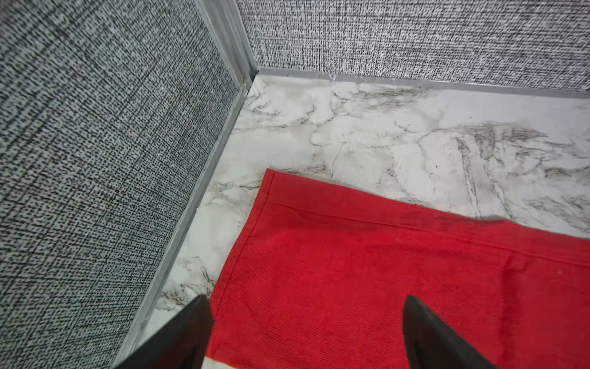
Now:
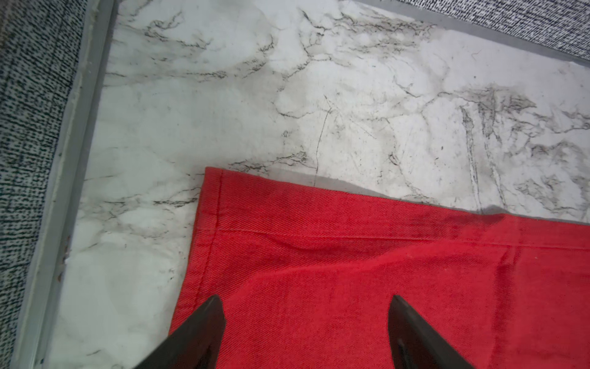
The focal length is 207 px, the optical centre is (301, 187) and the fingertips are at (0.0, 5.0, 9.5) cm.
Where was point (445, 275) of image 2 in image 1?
[436, 263]
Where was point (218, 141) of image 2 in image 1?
[276, 158]
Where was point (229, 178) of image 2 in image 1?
[278, 175]
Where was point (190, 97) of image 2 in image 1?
[266, 137]
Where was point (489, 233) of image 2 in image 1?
[484, 234]
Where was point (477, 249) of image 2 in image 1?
[473, 247]
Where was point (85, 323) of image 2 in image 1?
[196, 240]
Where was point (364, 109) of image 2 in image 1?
[370, 141]
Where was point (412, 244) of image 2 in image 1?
[400, 230]
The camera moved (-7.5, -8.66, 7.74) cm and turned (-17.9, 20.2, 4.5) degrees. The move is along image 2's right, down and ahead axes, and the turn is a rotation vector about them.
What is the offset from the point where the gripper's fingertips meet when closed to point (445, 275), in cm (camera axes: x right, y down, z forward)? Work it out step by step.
Match in image 1: (436, 263)
Lens distortion: small
With the camera's turn undone = (436, 263) rotated by (17.9, -20.2, -4.5) degrees = (346, 183)
Shift in x = 346 - 445 = -99 px
Pixels from centre = 346 - 301 = 45 px
Depth = (focal length * move right - pixels from centre * move ahead) / shift = (207 * (-7.5) - 45 * 7.74) / (-99) = (-1552.5 - 348.3) / (-99) = -1900.8 / (-99) = 19.2 cm
Right of the camera: about 13.4 cm
Down from the camera: about 7.6 cm
From the fingertips = (right, down, depth) - fingertips = (13.4, 7.6, 19.2) - (0.0, 5.0, 9.5) = (13.4, 2.6, 9.7) cm
Between the fingers? no
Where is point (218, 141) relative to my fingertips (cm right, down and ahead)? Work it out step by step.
Match in image 1: (276, 158)
Lens distortion: small
With the camera's turn undone = (276, 158) rotated by (17.9, -20.2, -4.5) degrees = (181, 83)
Shift in y = 83 - 141 = -58 px
Pixels from centre = 83 - 187 = -104 px
Depth = (focal length * move down - pixels from centre * move ahead) / shift = (207 * (-8.66) - (-104) * 7.74) / (-58) = (-1792.62 - (-804.96)) / (-58) = -987.66 / (-58) = 17.0 cm
Right of the camera: about -6.8 cm
Down from the camera: about -3.6 cm
From the fingertips = (right, down, depth) - fingertips = (-6.8, -3.6, 17.0) - (0.0, 5.0, 9.5) = (-6.8, -8.6, 7.5) cm
Between the fingers? no
